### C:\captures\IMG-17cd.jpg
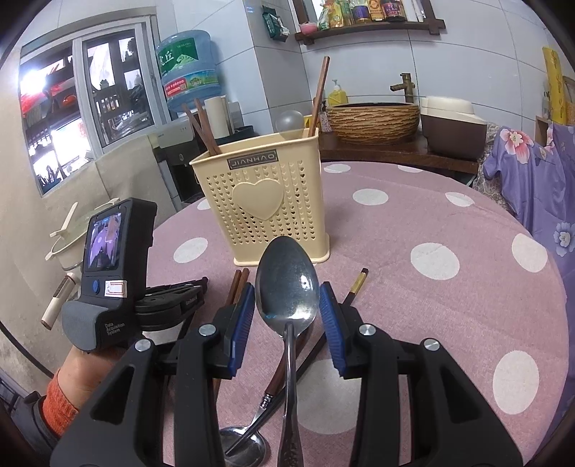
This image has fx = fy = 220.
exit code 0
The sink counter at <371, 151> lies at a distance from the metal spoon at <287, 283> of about 67.7 cm.
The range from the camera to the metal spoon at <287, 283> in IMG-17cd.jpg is 11.9 cm.
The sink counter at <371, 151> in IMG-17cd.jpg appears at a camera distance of 65.9 cm.
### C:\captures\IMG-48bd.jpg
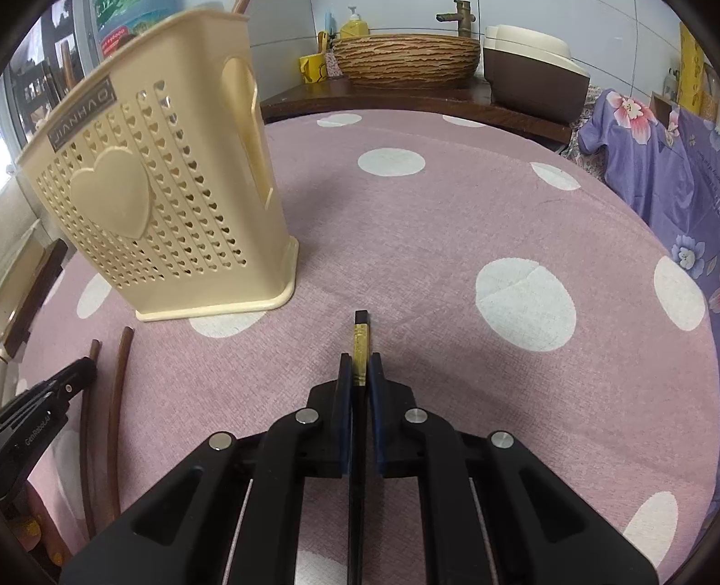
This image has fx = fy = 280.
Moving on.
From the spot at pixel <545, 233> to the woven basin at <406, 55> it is 51.5 cm.
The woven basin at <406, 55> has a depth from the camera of 42.7 cm.
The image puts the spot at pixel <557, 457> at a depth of 9.0 cm.
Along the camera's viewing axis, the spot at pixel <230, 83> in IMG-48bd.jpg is 8.0 cm out.
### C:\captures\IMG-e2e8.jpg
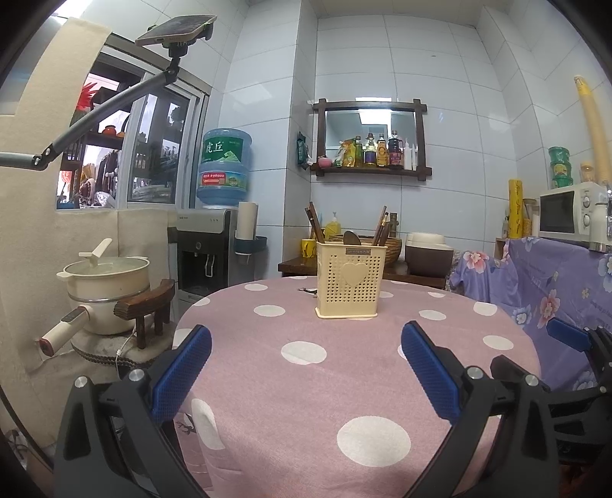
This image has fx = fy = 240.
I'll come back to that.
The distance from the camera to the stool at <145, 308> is 43.8 cm.
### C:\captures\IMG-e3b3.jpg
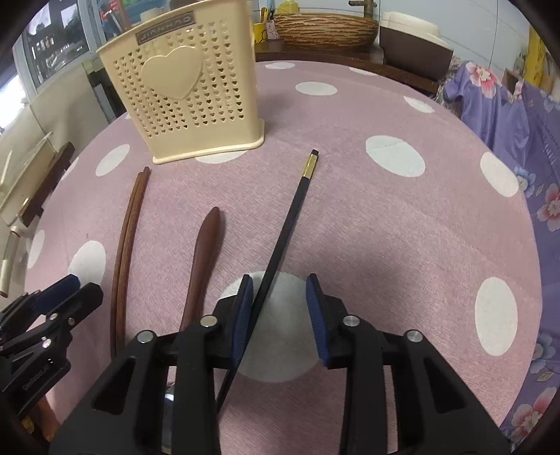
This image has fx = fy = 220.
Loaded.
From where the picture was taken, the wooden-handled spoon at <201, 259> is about 13.6 cm away.
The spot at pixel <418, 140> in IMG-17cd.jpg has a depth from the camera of 69.2 cm.
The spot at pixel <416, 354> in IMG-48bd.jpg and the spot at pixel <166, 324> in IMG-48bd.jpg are 16.5 cm apart.
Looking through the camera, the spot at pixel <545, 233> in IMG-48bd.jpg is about 18.1 cm away.
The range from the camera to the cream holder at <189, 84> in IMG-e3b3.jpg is 14.3 cm.
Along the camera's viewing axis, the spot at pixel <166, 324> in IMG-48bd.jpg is 16.1 cm out.
